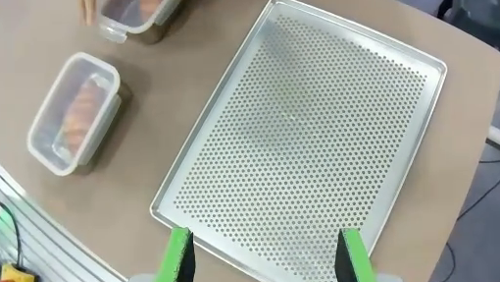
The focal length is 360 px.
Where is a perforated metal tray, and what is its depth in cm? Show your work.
Position in the image: (299, 149)
Endpoints: (212, 95), (396, 196)
Size in the image = √((396 − 212)² + (196 − 95)²) = 210 px
Real size ≈ 31.0 cm
Distance from the camera = focal length × real size ÷ size in the image = 360 × 31.0 ÷ 210 = 53.1 cm
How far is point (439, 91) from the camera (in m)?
0.49
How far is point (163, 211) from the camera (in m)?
0.51
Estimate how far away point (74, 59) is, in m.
0.53
